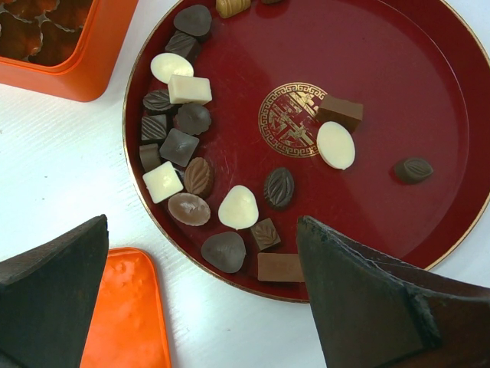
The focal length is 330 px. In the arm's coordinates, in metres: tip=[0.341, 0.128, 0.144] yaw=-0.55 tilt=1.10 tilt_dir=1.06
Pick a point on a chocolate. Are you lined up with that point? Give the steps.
Chocolate: at (223, 248)
Where the gripper would land if lowered vertically: (213, 236)
Error right in the image ≈ 0.007 m
Error up in the image ≈ -0.010 m
Image right, in the arm's axes = (cos(yaw), sin(yaw)) = (cos(-0.55), sin(-0.55)) = (0.853, -0.523)
Image up, in the arm's axes = (-sin(yaw), cos(yaw)) = (0.523, 0.853)
Move = error right × image right + error up × image up = 0.007 × (0.853, -0.523) + (-0.010) × (0.523, 0.853) = (0.001, -0.012) m
New position = tip + move = (0.341, 0.128) + (0.001, -0.012) = (0.342, 0.116) m
Distance to move = √(0.001² + (-0.012)²) = 0.012 m
Lined up (within 0.02 m)? 0.012 < 0.02, so yes
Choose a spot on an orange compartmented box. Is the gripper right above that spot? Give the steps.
Orange compartmented box: at (24, 44)
Where the gripper would land if lowered vertically: (213, 236)
Error right in the image ≈ -0.180 m
Error up in the image ≈ 0.181 m
Image right, in the arm's axes = (cos(yaw), sin(yaw)) = (cos(-0.55), sin(-0.55)) = (0.853, -0.523)
Image up, in the arm's axes = (-sin(yaw), cos(yaw)) = (0.523, 0.853)
Move = error right × image right + error up × image up = -0.180 × (0.853, -0.523) + 0.181 × (0.523, 0.853) = (-0.059, 0.249) m
New position = tip + move = (0.341, 0.128) + (-0.059, 0.249) = (0.282, 0.377) m
Distance to move = √((-0.059)² + 0.249²) = 0.256 m
Lined up (within 0.02 m)? 0.256 ≥ 0.02, so no
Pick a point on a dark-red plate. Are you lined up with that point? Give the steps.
Dark-red plate: at (389, 54)
Where the gripper would land if lowered vertically: (213, 236)
Error right in the image ≈ 0.157 m
Error up in the image ≈ 0.161 m
Image right, in the arm's axes = (cos(yaw), sin(yaw)) = (cos(-0.55), sin(-0.55)) = (0.853, -0.523)
Image up, in the arm's axes = (-sin(yaw), cos(yaw)) = (0.523, 0.853)
Move = error right × image right + error up × image up = 0.157 × (0.853, -0.523) + 0.161 × (0.523, 0.853) = (0.218, 0.055) m
New position = tip + move = (0.341, 0.128) + (0.218, 0.055) = (0.559, 0.183) m
Distance to move = √(0.218² + 0.055²) = 0.225 m
Lined up (within 0.02 m)? 0.225 ≥ 0.02, so no
